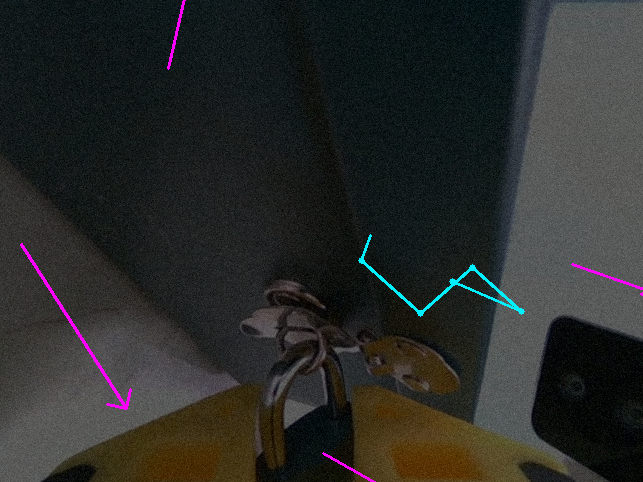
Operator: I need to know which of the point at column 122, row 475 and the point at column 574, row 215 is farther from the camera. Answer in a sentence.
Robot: Out of the point at column 122, row 475 and the point at column 574, row 215, the one further from the camera is the point at column 574, row 215.
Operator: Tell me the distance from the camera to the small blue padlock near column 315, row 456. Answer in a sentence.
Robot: The camera is separated from the small blue padlock near column 315, row 456 by 7.9 cm.
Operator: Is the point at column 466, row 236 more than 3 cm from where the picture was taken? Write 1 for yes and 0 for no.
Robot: 1
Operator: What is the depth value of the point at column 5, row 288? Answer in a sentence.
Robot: From the viewpoint of this photo, the point at column 5, row 288 is 8.3 cm away.
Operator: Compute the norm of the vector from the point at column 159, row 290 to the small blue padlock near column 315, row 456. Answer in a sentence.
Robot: From the point at column 159, row 290 to the small blue padlock near column 315, row 456 it is 5.4 cm.
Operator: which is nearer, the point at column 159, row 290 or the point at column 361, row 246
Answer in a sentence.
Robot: Depth-wise, of the point at column 159, row 290 and the point at column 361, row 246, the nearer is the point at column 361, row 246.
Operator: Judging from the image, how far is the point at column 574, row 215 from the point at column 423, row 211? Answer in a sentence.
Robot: The straight-line distance between the point at column 574, row 215 and the point at column 423, row 211 is 64.7 cm.
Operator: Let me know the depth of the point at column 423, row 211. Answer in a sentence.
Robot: From the look of it, the point at column 423, row 211 is 6.0 cm from the camera.
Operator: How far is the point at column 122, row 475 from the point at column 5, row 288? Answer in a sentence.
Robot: The direct distance between the point at column 122, row 475 and the point at column 5, row 288 works out to 4.3 cm.
